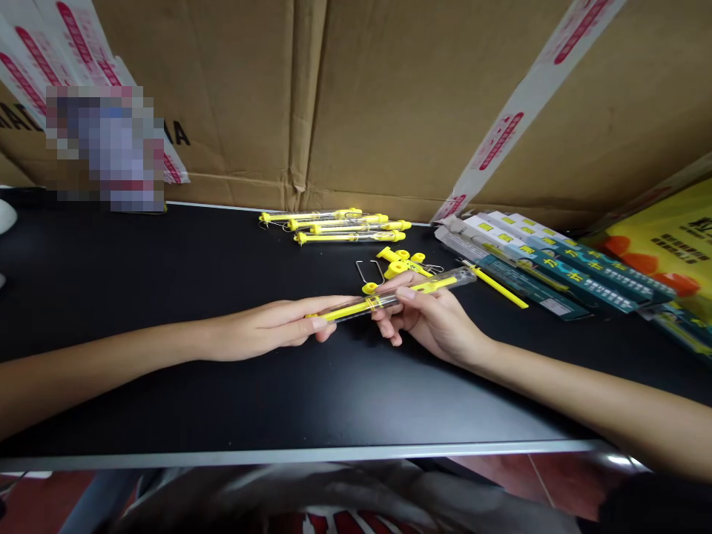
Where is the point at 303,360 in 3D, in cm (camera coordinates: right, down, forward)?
(-5.6, 13.2, 25.0)

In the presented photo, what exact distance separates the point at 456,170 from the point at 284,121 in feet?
0.826

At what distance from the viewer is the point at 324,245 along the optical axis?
0.359 m

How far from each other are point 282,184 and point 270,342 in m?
0.304

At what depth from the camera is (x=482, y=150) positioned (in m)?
0.359

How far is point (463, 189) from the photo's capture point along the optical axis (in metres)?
0.414

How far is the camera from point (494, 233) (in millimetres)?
369

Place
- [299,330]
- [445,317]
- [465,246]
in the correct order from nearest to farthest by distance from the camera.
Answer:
[299,330], [445,317], [465,246]

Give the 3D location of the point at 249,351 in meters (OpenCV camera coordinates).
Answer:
(-0.081, 0.085, 0.170)

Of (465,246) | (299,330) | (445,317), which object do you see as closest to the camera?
(299,330)

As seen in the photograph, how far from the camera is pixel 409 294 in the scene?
21.6 cm

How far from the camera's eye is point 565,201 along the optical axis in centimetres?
46.7

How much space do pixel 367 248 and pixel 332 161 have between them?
169 mm

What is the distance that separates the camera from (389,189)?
0.397 m

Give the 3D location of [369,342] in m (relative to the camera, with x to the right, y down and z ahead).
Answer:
(0.013, 0.107, 0.262)

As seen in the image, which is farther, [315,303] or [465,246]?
[465,246]

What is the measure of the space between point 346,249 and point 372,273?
64mm

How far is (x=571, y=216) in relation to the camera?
0.506 m

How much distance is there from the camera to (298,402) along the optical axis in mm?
253

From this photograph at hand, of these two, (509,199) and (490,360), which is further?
(509,199)

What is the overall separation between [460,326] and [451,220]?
250 mm

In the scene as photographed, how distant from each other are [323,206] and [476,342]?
12.71 inches

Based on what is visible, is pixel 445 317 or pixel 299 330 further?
pixel 445 317
